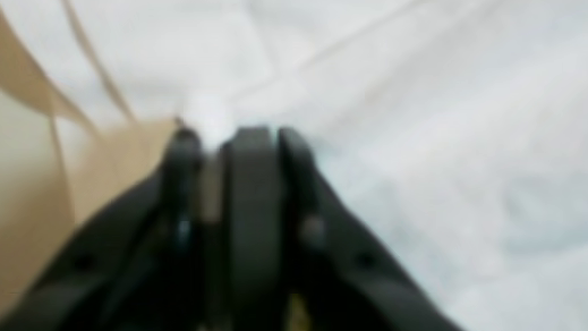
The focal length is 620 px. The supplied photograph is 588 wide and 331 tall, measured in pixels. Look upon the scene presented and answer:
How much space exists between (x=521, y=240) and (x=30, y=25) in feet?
0.391

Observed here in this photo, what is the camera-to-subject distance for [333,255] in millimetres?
87

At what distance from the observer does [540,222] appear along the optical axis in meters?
0.131

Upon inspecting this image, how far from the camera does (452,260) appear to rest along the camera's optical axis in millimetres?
133

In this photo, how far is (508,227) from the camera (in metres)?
0.131

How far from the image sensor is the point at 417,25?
0.448 ft

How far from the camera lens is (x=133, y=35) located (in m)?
0.139

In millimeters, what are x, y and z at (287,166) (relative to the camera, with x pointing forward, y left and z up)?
(111, 2, 0)

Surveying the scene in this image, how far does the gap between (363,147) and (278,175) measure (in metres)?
0.032

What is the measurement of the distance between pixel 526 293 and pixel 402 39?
6.0 cm

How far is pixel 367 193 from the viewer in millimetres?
132

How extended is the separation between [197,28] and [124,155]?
35mm

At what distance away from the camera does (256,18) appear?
0.140 meters

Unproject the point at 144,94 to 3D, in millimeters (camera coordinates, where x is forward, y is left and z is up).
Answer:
(143, 35, 16)

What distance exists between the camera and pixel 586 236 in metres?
0.132

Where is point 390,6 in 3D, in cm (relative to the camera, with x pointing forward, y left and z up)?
(13.8, -2.0, 3.4)

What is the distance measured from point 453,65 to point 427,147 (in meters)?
0.018

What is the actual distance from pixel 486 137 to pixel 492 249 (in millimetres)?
23
